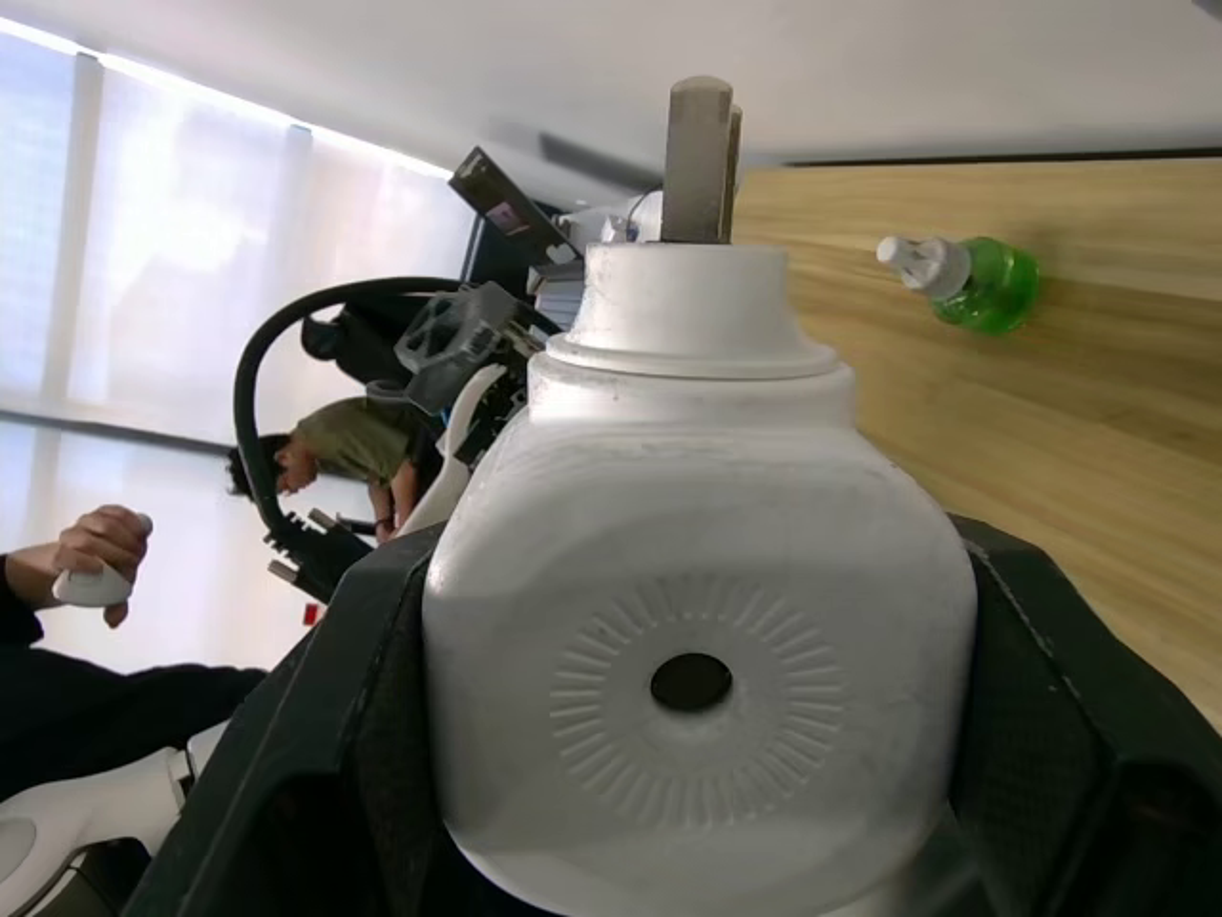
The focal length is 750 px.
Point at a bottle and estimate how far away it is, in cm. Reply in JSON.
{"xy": [982, 281], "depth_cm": 35.1}
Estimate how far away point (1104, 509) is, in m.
0.33
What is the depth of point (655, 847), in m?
0.08
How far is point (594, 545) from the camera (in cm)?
6.9
